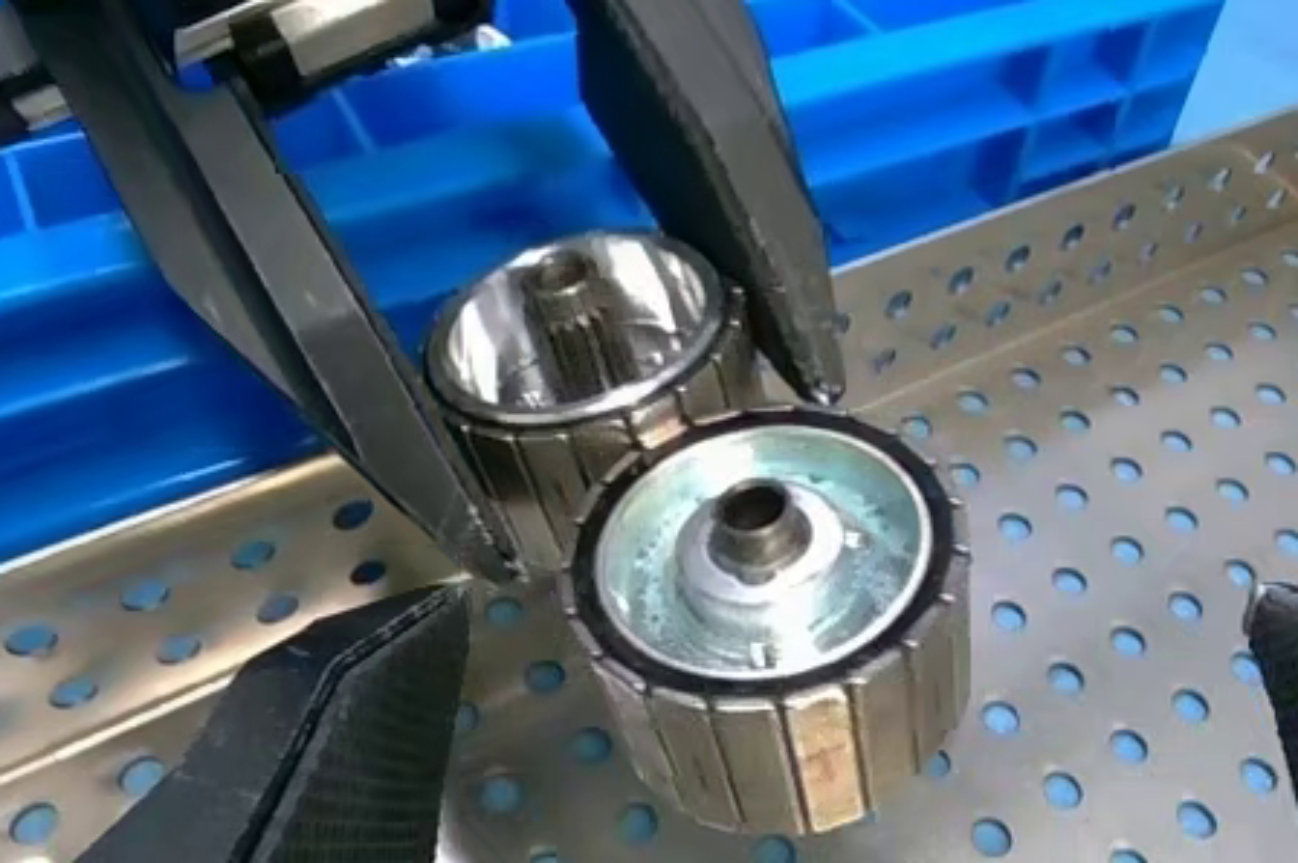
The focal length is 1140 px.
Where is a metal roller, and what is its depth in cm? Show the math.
Location: (769, 583)
Edge pixels: (705, 424), (872, 809)
Span in the image = sqrt((872 - 705)^2 + (809 - 424)^2) = 420 px
Actual span: about 4.0 cm
Distance = focal length * actual span / span in the image = 1140 * 4.0 / 420 = 10.9 cm
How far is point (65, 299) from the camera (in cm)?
14.9
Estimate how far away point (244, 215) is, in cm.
10.9
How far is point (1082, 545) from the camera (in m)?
0.207
